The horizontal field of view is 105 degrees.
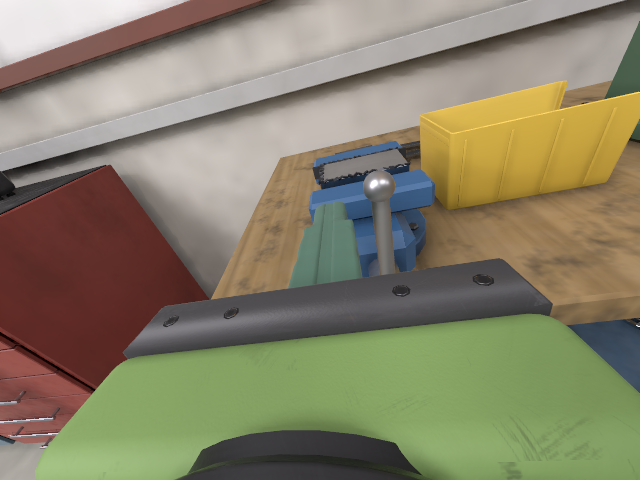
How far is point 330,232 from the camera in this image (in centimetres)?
13.5

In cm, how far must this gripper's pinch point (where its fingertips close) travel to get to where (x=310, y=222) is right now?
29.5

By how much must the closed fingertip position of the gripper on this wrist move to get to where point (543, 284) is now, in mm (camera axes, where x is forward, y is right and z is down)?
(76, 228, 64)

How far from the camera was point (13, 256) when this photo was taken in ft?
2.074

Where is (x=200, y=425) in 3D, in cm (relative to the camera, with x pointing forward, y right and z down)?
(4.6, -2.2, 3.5)

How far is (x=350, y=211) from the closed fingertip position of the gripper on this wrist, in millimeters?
69

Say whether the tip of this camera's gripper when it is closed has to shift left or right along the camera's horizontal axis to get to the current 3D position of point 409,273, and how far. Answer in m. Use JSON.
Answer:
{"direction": "right", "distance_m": 0.017}

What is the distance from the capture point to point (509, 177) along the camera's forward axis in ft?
1.199

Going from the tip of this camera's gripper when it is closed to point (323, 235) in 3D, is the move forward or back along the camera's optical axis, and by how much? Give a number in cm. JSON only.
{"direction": "back", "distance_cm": 5.1}

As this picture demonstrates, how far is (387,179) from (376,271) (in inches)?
3.86

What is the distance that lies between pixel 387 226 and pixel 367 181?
35 millimetres

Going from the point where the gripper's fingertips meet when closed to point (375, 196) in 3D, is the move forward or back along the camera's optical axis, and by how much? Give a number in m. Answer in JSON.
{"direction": "back", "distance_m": 0.037}

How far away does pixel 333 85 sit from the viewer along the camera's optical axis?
2.682 feet

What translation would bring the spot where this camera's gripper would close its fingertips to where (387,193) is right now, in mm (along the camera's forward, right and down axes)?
(-38, 31, -11)

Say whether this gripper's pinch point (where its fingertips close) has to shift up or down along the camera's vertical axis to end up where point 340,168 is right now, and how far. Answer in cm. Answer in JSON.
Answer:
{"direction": "up", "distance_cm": 7.2}

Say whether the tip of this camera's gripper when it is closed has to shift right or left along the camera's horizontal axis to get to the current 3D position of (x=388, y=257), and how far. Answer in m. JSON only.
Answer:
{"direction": "right", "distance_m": 0.040}

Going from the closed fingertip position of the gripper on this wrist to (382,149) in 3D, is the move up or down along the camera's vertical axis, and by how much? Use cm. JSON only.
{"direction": "up", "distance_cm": 10.7}

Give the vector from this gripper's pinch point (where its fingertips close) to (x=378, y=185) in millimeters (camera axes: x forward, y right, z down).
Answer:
(-40, 25, -16)

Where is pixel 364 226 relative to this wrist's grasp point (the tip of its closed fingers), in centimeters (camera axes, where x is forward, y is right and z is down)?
(6.2, 3.5, 0.3)
